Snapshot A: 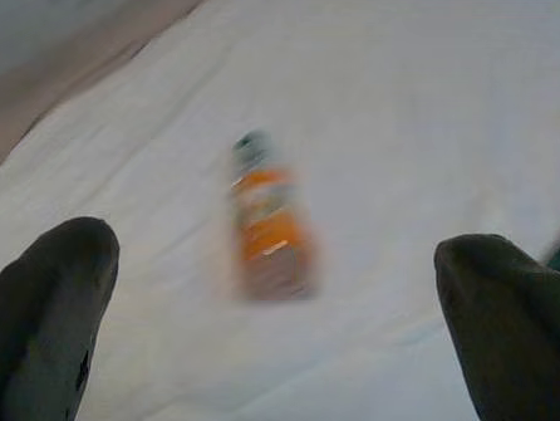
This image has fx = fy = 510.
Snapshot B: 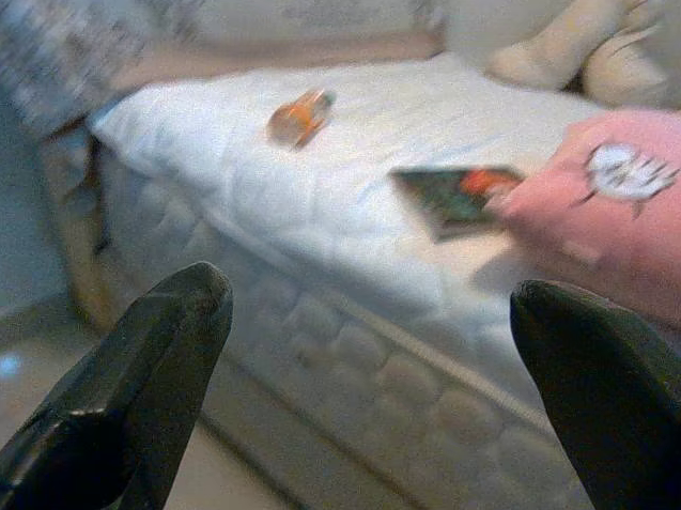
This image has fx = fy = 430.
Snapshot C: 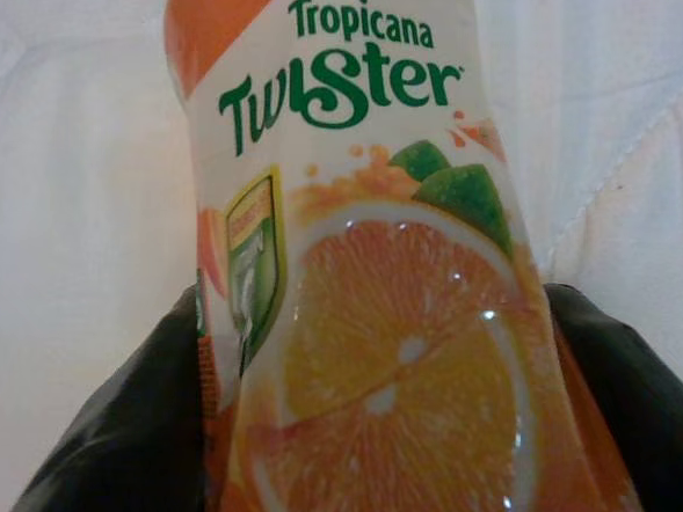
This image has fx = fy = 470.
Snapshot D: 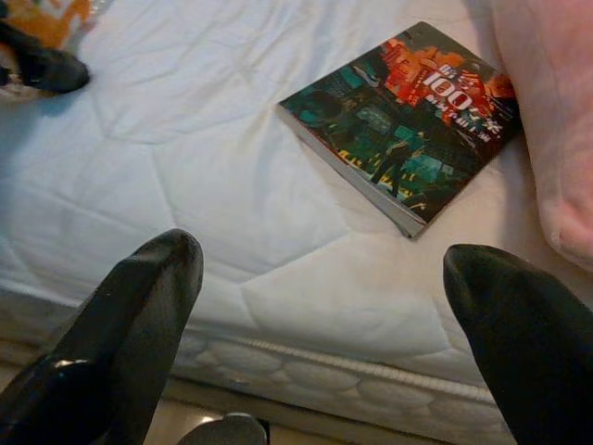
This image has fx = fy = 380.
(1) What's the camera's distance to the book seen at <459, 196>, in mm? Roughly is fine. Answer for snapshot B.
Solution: approximately 536 mm
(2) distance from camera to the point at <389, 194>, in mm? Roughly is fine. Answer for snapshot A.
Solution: approximately 478 mm
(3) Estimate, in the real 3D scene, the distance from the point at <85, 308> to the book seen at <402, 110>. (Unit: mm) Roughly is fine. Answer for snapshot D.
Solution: approximately 278 mm
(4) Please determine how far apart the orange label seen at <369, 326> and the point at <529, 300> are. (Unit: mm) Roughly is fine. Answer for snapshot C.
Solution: approximately 23 mm
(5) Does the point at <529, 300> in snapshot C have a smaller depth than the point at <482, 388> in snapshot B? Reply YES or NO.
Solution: YES
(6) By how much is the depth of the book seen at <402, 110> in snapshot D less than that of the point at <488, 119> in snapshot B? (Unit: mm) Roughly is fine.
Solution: 569 mm
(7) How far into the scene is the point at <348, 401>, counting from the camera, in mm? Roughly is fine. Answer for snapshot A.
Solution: approximately 332 mm
